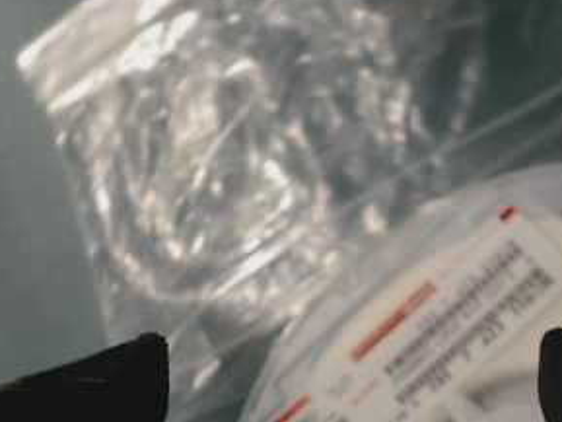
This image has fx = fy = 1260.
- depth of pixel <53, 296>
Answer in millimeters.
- around 459 mm
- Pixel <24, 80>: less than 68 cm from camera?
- yes
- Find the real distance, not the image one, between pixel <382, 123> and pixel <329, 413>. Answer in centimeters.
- around 10.0 cm
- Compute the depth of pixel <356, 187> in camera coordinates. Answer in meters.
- around 0.400 m
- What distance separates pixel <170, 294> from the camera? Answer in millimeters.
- around 426 mm
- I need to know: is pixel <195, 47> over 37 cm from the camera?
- yes
